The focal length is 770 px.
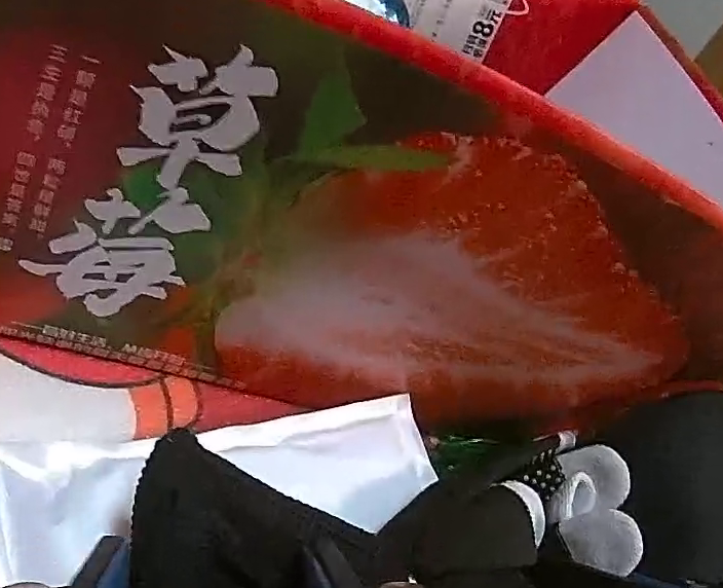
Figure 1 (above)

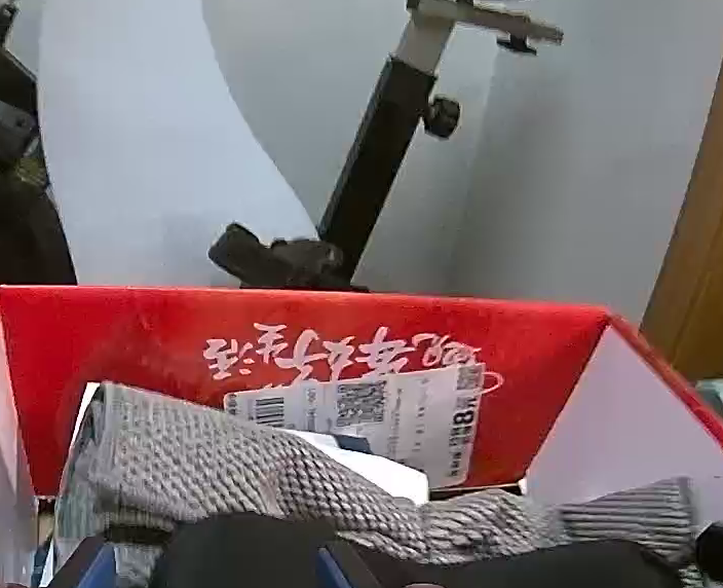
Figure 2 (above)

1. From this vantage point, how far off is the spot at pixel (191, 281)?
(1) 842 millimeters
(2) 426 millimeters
1
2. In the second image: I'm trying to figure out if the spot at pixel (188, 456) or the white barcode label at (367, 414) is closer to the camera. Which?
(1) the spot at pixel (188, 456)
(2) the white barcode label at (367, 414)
1
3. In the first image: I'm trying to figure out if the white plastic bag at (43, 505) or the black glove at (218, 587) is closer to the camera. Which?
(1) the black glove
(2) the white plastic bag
1
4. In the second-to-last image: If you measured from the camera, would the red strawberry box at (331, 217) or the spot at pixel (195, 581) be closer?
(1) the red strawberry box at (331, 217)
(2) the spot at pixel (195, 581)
2
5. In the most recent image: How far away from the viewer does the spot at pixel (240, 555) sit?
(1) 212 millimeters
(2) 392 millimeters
1
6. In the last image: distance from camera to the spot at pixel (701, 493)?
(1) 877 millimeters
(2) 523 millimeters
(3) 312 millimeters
3
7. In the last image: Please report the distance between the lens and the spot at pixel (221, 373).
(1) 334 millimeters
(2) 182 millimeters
1
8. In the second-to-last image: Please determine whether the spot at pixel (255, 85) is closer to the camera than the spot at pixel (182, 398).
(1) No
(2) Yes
2
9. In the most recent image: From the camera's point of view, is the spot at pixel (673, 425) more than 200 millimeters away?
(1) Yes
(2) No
1
